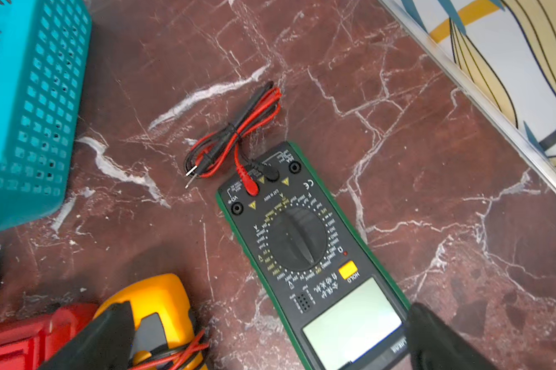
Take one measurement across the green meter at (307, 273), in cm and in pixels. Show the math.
Real size ≈ 8.1 cm
Edge pixels: (269, 295), (364, 243)
Apparent size = √((364 - 269)² + (295 - 243)²) = 108 px
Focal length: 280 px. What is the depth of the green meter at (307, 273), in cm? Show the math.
Distance from the camera = focal length · real size / apparent size = 280 · 8.1 / 108 = 21.0 cm
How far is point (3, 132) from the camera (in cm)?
16.7
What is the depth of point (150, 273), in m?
0.248
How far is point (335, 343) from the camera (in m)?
0.202
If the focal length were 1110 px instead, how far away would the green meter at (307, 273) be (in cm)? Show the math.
Distance from the camera = focal length · real size / apparent size = 1110 · 8.1 / 108 = 83.2 cm
